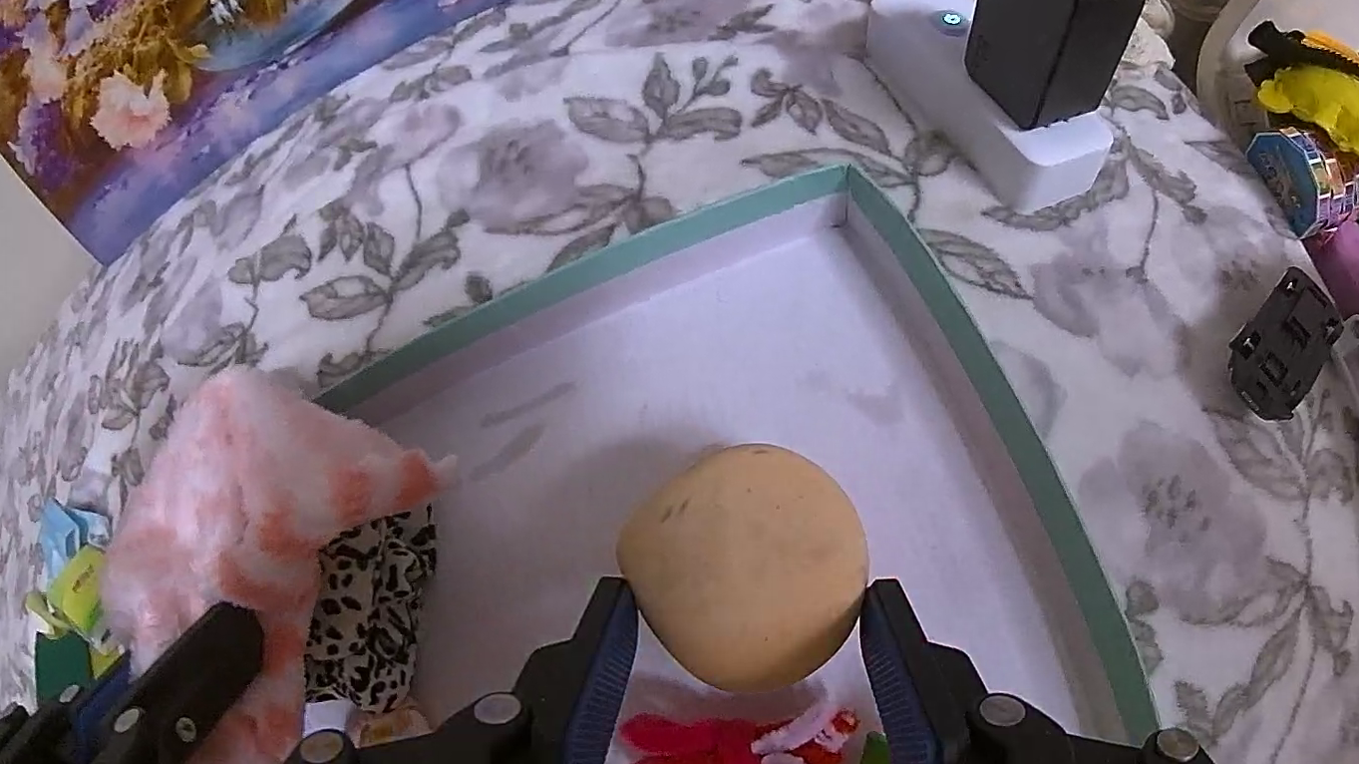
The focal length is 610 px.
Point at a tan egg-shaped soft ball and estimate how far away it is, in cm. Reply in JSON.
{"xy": [743, 564], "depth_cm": 10.9}
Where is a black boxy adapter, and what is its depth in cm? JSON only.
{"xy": [1054, 23], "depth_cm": 13.6}
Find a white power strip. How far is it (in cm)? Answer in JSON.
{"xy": [915, 28], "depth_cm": 20.6}
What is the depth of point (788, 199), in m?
0.19
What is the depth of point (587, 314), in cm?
20.0
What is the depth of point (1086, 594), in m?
0.14
